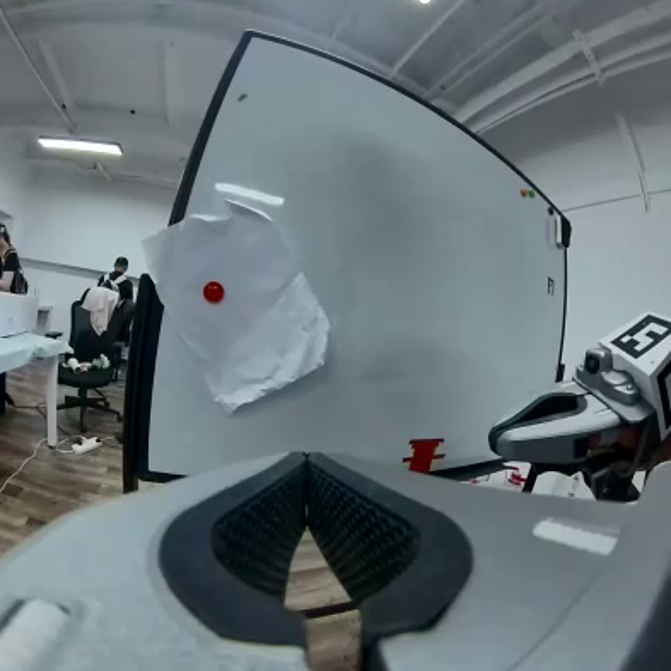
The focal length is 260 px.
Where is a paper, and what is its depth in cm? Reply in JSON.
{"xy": [262, 337], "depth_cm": 39.1}
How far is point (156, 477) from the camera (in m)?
0.367
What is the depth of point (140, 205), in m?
3.483
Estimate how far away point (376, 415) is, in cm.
48.1
